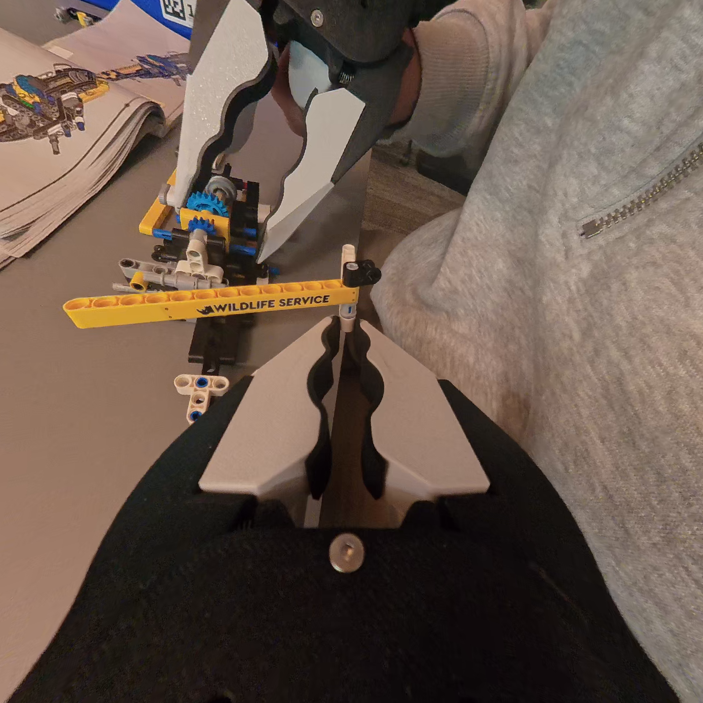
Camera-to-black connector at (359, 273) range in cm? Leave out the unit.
11.7

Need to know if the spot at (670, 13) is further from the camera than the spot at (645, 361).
yes

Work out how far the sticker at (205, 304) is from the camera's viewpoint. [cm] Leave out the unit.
11.5

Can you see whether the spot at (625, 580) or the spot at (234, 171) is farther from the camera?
spot at (234, 171)

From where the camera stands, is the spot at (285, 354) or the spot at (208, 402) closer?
spot at (285, 354)

